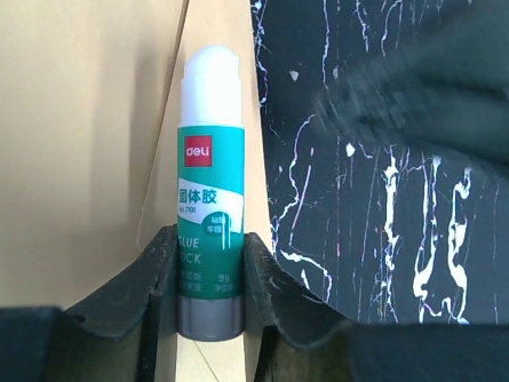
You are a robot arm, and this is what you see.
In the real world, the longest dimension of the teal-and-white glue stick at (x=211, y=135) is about 81 mm.
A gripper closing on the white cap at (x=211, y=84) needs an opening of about 16 mm.
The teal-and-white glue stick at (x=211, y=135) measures 18 mm across.
